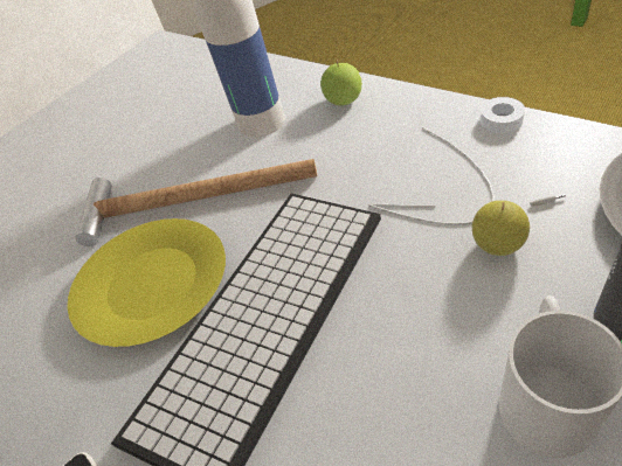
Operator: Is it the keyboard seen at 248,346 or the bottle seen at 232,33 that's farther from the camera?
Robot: The farther one is the bottle.
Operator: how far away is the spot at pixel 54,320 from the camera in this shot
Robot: Roughly 63.7cm from the viewpoint.
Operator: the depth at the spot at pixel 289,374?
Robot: 50.7cm or so.
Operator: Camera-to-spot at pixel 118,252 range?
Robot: Maybe 67.9cm.
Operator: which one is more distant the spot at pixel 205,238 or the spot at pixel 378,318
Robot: Probably the spot at pixel 205,238.
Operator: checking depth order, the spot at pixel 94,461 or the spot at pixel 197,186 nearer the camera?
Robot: Going with the spot at pixel 94,461.
